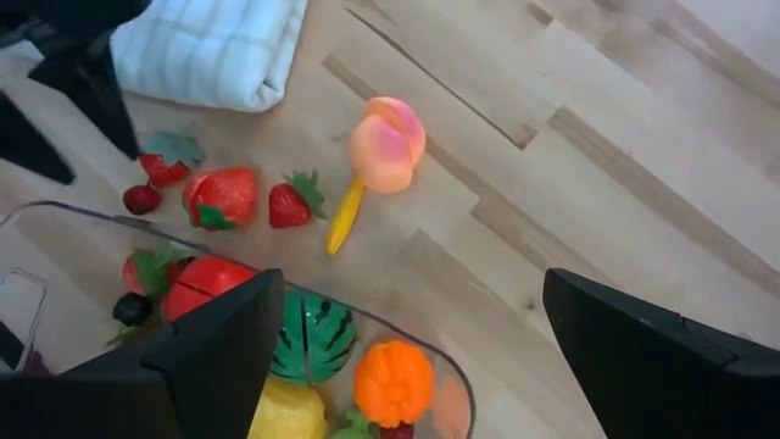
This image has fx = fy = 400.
So is the pink-orange toy fruit at (388, 134) left of the fingers, or right of them? Left
How much lateral travel brings the tool tip in line with the striped watermelon? Roughly is fine. Left by 5 cm
Does aligning the hand with the strawberry at (296, 199) involve moving right? Yes or no? No
In gripper-forward terms, how far away is the striped watermelon from the tips? Roughly is fine. ~10 cm
